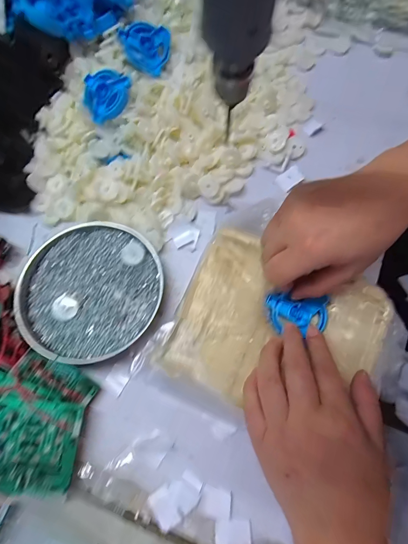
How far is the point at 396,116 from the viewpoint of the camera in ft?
1.21

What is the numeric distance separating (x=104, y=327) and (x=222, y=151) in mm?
223

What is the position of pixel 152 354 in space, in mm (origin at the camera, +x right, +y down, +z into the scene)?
(-46, 74, 278)

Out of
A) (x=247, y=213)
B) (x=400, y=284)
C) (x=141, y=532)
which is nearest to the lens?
(x=141, y=532)

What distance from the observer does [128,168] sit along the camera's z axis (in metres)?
0.33

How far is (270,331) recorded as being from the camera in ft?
0.94

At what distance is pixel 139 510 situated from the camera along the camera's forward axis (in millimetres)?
269

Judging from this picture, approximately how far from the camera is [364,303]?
0.935ft

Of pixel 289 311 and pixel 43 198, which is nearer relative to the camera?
pixel 289 311

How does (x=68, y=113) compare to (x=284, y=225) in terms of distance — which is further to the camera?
(x=68, y=113)

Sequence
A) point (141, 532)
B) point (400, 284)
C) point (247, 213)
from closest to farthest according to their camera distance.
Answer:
point (141, 532) → point (247, 213) → point (400, 284)

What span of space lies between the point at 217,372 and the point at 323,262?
0.425 feet

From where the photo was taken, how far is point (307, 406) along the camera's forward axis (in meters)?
0.22

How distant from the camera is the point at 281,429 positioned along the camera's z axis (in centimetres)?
22.3

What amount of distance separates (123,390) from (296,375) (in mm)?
160

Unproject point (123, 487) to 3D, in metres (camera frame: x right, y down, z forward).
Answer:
(-0.071, 0.190, 0.275)

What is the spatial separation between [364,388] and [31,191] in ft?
1.23

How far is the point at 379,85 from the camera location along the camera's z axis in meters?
0.38

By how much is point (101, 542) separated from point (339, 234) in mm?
309

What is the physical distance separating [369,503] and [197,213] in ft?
0.91

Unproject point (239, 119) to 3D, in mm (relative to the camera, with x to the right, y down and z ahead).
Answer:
(40, -173, 354)

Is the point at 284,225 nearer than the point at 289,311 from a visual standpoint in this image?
Yes

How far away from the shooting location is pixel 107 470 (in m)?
0.28
